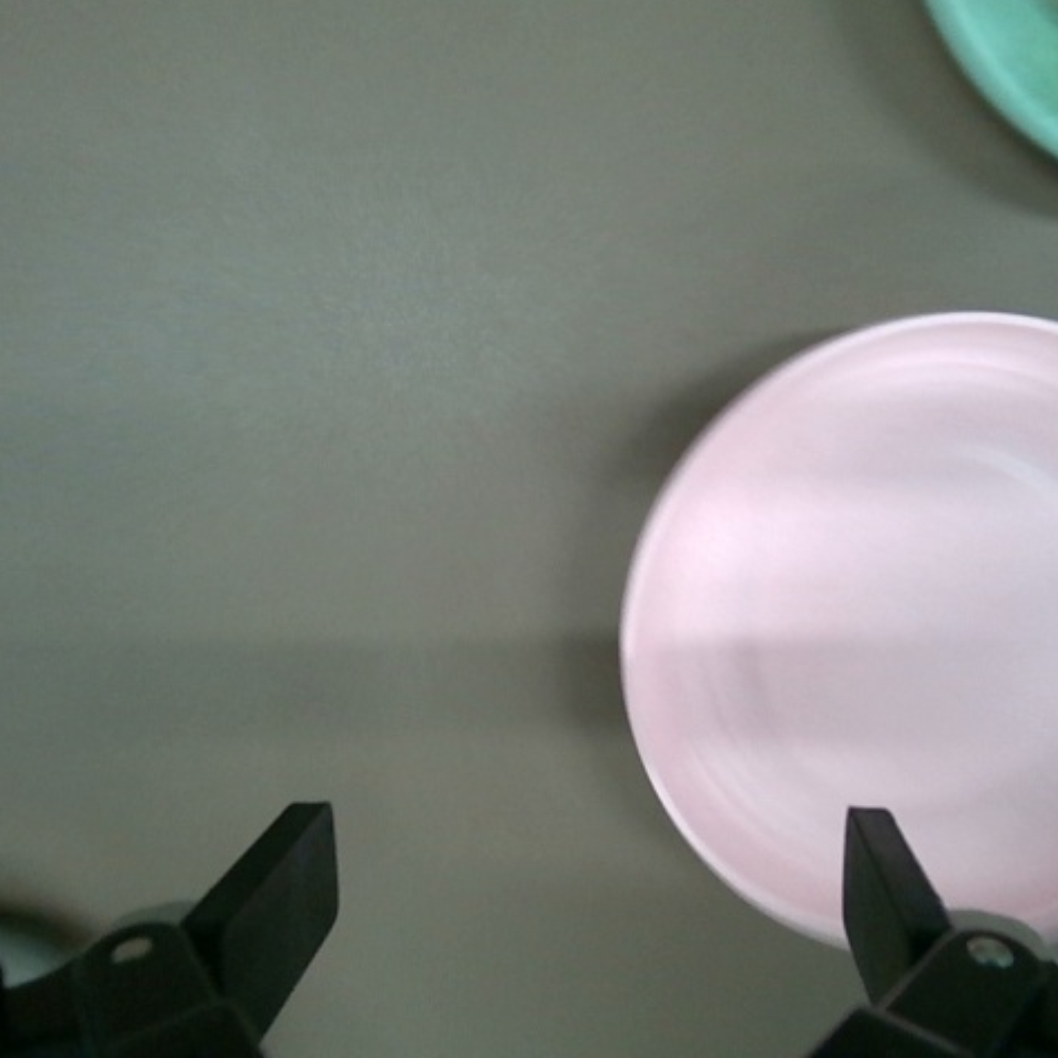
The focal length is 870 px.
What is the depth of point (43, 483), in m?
0.269
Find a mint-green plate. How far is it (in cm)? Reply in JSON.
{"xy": [1005, 32], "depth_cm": 23.5}
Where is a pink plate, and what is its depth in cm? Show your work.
Location: (960, 579)
Edge pixels: (948, 315), (965, 906)
Span in the image = sqrt((965 - 948)^2 + (906 - 315)^2) = 591 px
Physical span ≈ 18.7 cm
Distance from the camera = focal length * physical span / span in the image = 870 * 18.7 / 591 = 27.5 cm
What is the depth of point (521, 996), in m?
0.298
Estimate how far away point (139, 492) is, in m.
0.270
